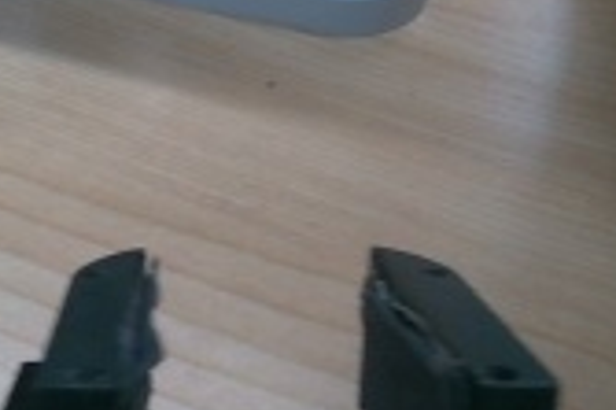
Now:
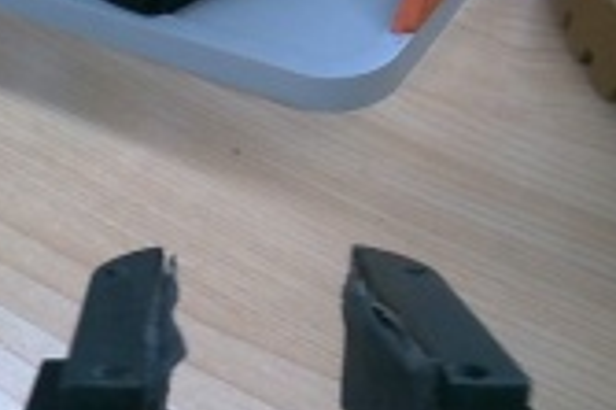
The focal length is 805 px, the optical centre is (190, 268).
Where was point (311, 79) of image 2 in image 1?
[341, 1]
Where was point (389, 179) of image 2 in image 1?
[440, 98]
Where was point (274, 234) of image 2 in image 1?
[333, 165]
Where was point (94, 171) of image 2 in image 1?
[118, 118]
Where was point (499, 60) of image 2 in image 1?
out of view
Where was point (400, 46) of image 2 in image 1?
out of view
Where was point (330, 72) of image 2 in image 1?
out of view
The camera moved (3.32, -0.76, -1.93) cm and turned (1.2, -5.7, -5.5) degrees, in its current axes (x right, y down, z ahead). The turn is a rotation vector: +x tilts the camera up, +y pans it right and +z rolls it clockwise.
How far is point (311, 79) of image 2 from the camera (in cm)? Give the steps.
Match in image 1: (341, 1)
Lens distortion: small
With the camera's turn undone = (341, 1) rotated by (-1.2, 5.7, 5.5) degrees = (449, 33)
Disparity in x = 449 - 311 = 138 px
Pixels from centre = 449 - 190 = 259 px
Depth = (focal length * move right - pixels from centre * move ahead) / disparity = (805 * 3.32 - 259 * (-1.93)) / 138 = (2672.6 - (-499.87)) / 138 = 3172.47 / 138 = 23.0 cm
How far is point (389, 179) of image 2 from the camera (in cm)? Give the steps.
Match in image 1: (440, 98)
Lens distortion: small
With the camera's turn undone = (440, 98) rotated by (-1.2, 5.7, 5.5) degrees = (545, 139)
Disparity in x = 545 - 389 = 156 px
Pixels from centre = 545 - 190 = 355 px
Depth = (focal length * move right - pixels from centre * move ahead) / disparity = (805 * 3.32 - 355 * (-1.93)) / 156 = (2672.6 - (-685.15)) / 156 = 3357.75 / 156 = 21.5 cm
